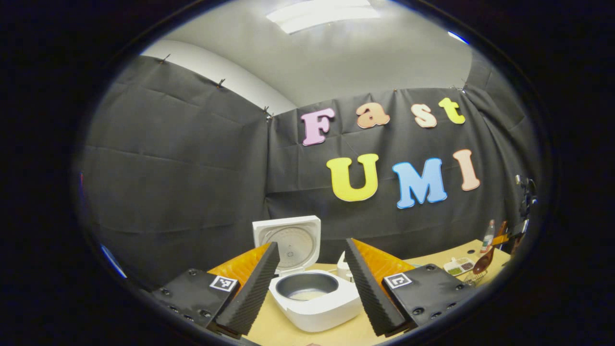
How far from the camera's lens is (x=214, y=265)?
0.64m

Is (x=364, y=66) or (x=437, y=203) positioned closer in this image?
(x=437, y=203)

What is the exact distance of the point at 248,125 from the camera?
1.21 meters

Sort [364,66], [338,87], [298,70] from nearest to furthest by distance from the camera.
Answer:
[364,66] → [298,70] → [338,87]

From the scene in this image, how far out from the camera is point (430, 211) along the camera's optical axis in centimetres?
67.2

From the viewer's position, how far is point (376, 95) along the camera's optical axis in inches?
39.50

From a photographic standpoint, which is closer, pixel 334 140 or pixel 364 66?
pixel 334 140

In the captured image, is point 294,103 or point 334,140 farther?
point 294,103

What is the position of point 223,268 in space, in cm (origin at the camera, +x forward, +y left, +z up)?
(7.9, 6.2, -7.8)

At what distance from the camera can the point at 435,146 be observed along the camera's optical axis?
2.395 ft

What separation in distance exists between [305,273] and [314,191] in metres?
0.65

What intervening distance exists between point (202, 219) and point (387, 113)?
144.9 cm

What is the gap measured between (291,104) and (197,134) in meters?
2.69

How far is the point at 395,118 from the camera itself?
0.90 m

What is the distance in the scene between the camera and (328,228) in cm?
94.8

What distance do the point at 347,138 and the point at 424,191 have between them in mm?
672

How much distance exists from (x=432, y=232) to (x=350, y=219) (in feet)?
1.82

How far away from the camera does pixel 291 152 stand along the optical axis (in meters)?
1.24

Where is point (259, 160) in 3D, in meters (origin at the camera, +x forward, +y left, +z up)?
(1.272, 0.416, 0.135)

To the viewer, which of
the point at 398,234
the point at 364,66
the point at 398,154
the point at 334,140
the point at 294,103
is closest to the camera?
the point at 398,234

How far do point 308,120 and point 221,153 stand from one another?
0.78m

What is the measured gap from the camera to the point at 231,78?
157.2 centimetres

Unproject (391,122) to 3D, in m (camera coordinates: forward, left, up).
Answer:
(0.913, -0.591, 0.419)
